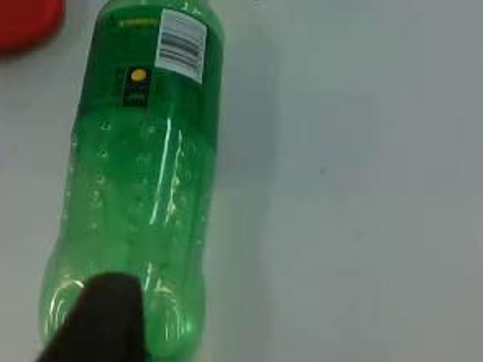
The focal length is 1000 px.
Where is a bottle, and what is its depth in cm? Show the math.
Position in the image: (140, 178)
Opposite edges: (72, 131), (214, 158)
Apparent size = sqrt((214 - 72)^2 + (158 - 131)^2) = 145 px
Real size ≈ 6.1 cm
Depth = focal length * real size / apparent size = 1000 * 6.1 / 145 = 42.1 cm
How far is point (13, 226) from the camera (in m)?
0.449
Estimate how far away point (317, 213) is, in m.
0.447
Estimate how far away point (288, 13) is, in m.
0.524
